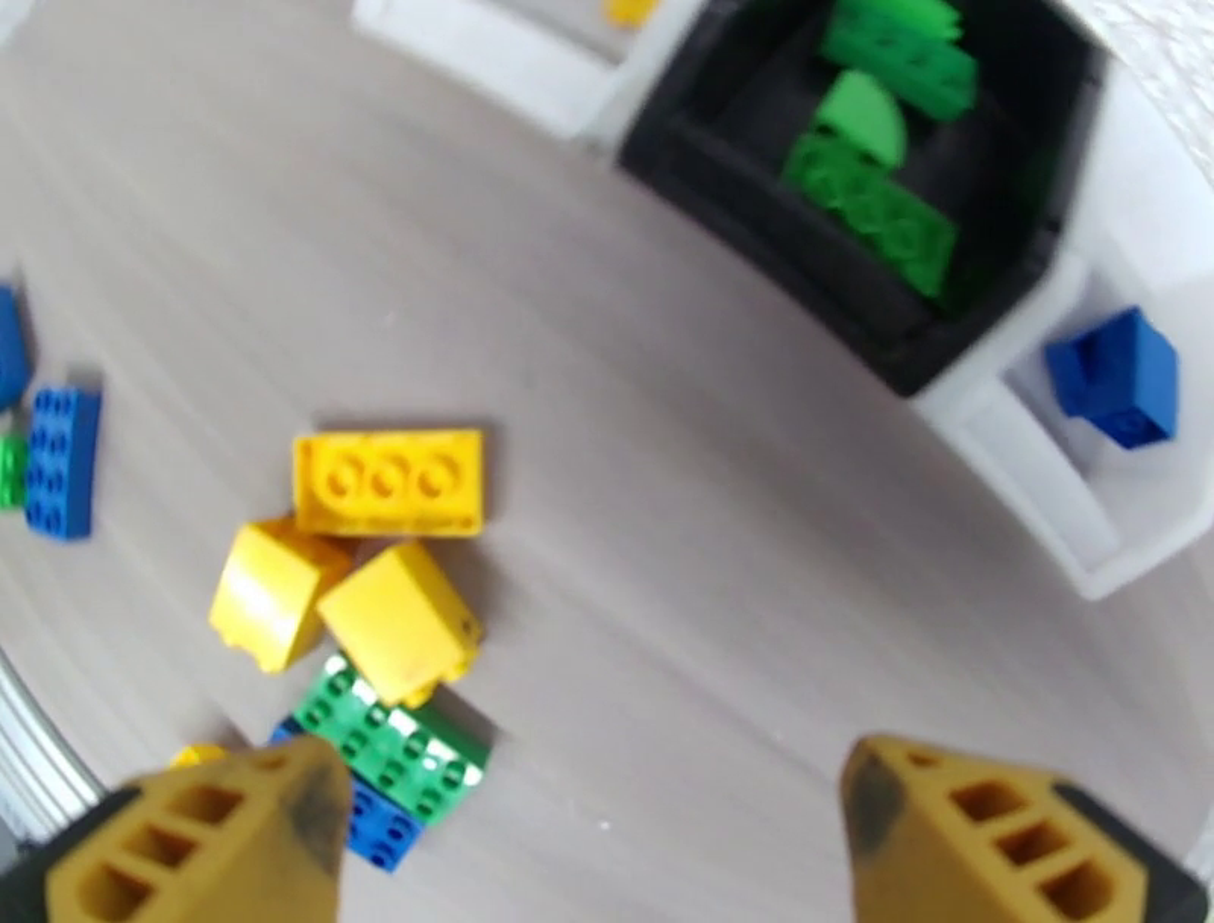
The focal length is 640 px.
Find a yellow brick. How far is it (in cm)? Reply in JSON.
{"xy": [360, 481], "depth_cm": 19.7}
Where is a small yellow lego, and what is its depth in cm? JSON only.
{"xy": [398, 617], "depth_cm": 17.6}
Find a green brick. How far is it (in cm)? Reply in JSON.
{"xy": [424, 764], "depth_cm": 18.8}
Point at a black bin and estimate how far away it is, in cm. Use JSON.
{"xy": [689, 129], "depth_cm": 16.3}
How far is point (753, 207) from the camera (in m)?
0.17
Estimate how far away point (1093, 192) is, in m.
0.14
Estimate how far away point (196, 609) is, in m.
0.20
